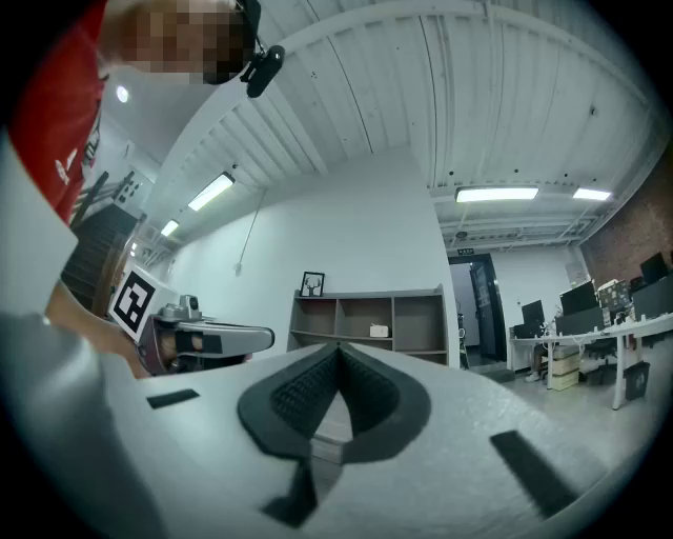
the depth at the surface at column 213, row 201, in metres?
approximately 2.3 m
I need to know: is the surface at column 328, row 127 over 3 m from the camera? (Y/N)
N
What is the true 3D distance from the surface at column 317, row 194 to the surface at column 352, row 132, in metres?
approximately 0.8 m
What is the true 3D distance from the surface at column 213, row 201 to the surface at column 482, row 319, in metres?
approximately 6.3 m
If I drew a straight line from the surface at column 450, row 245 to the surface at column 396, row 217, how long would it be, in metres?
approximately 2.6 m
Depth of the surface at column 317, row 194 from the viewer, in metres?
approximately 1.6 m
which is nearer, the surface at column 352, row 132 or the surface at column 482, row 319
the surface at column 352, row 132
what depth is the surface at column 396, row 217 at
Use metres.
approximately 1.1 m
